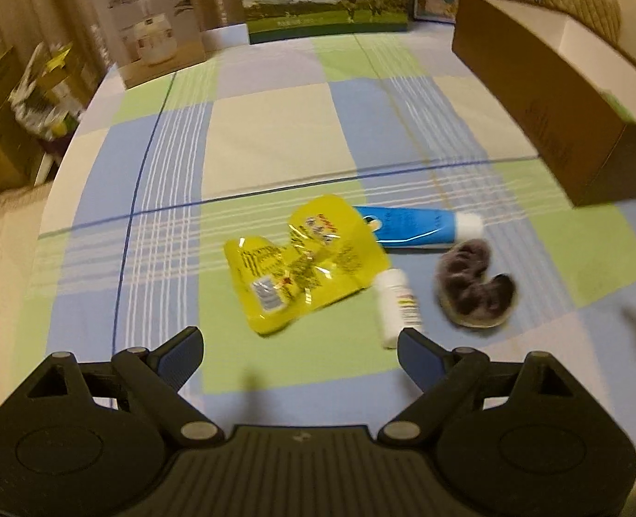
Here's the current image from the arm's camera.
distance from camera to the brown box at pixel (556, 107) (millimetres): 273
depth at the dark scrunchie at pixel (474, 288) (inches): 8
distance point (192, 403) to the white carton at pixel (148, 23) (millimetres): 475
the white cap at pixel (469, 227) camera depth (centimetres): 24
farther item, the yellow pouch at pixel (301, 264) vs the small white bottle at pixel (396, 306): yellow pouch
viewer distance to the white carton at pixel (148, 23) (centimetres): 36
